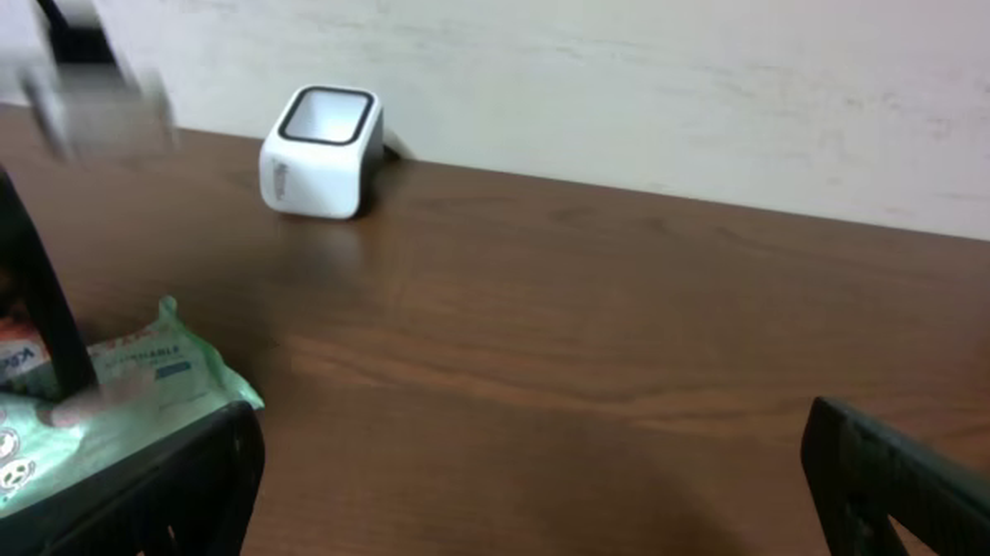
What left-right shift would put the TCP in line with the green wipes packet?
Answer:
Left 178 mm
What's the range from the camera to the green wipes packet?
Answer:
264 mm
